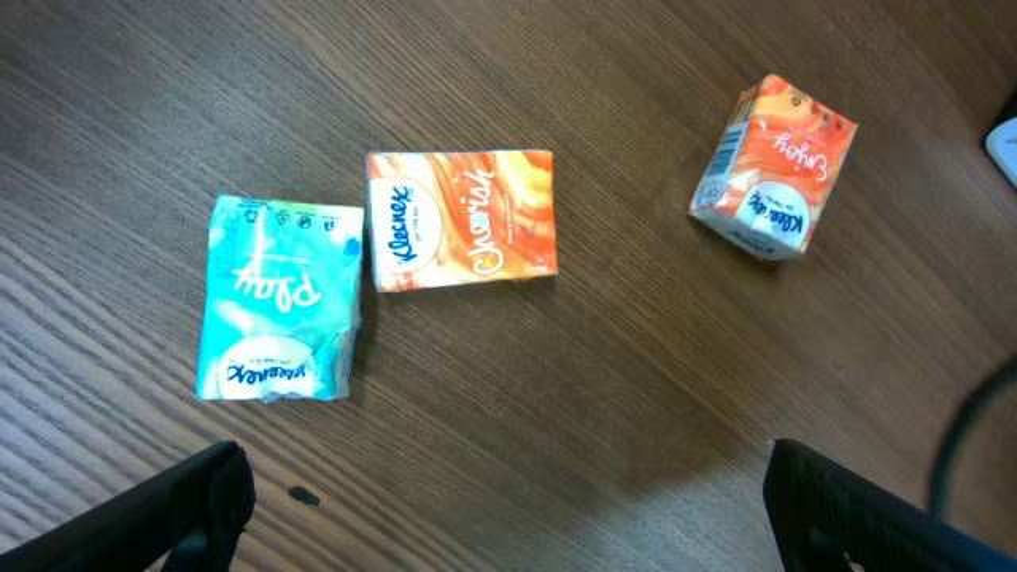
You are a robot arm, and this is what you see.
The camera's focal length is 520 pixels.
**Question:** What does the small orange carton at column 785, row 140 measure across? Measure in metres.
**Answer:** 0.054

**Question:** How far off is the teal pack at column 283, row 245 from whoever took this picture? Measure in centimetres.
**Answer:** 17.3

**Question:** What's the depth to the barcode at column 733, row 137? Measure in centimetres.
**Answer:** 24.5

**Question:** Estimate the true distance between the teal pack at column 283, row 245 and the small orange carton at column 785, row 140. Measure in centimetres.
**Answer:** 22.0

